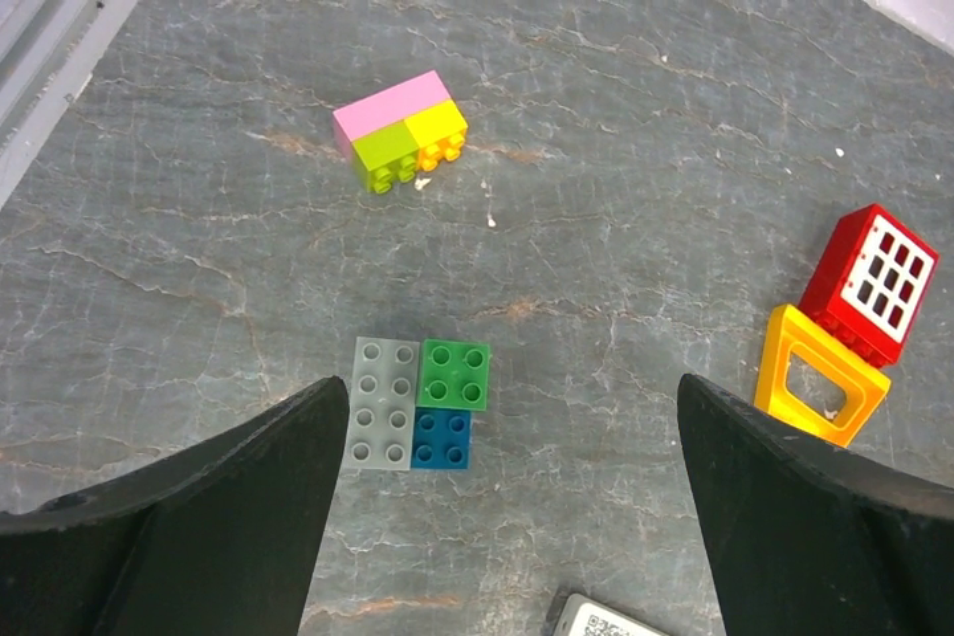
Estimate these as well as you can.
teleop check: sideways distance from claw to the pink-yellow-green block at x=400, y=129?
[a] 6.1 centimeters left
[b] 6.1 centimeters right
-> a
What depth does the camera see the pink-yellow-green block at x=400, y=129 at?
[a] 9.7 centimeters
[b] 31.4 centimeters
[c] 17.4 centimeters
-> b
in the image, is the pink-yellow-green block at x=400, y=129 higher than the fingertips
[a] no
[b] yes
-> b
